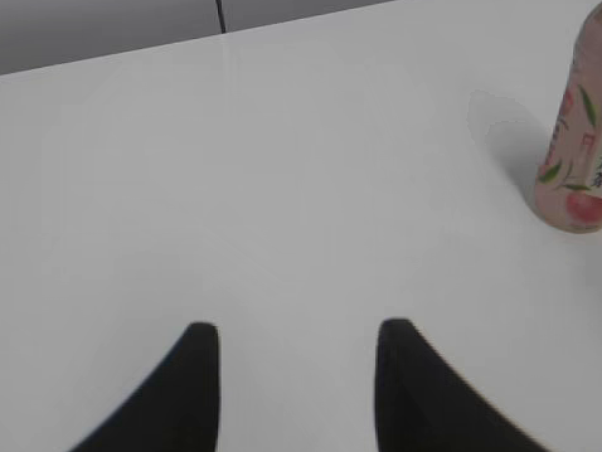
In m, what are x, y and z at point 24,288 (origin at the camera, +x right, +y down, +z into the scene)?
(-0.208, 0.047, 0.468)

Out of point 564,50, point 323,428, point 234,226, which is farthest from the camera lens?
point 564,50

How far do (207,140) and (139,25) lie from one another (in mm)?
288

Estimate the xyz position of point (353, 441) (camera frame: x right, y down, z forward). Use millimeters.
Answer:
(31, 128, 381)

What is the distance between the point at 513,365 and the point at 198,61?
44.5 cm

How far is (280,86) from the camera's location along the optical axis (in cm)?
62.6

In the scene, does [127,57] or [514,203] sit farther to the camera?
[127,57]

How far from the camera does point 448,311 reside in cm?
43.8

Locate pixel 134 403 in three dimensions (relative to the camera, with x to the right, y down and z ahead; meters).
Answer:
(-0.024, 0.025, 0.089)

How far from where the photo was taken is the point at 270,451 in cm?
37.9

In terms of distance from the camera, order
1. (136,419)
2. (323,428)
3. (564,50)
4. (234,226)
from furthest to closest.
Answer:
(564,50) > (234,226) > (323,428) > (136,419)

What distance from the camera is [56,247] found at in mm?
493

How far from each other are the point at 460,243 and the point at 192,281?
205 millimetres

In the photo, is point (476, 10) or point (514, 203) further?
point (476, 10)

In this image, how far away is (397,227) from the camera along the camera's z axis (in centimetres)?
49.1

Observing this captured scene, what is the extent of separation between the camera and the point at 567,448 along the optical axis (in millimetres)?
374

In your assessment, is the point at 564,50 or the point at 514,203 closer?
the point at 514,203

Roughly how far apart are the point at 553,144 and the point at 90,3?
56.6 cm

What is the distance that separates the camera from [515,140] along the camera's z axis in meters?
0.553

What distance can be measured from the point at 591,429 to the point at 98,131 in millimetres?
471

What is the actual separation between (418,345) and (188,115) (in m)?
0.525

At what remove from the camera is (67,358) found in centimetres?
42.7

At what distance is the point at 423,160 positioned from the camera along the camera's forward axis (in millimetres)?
541
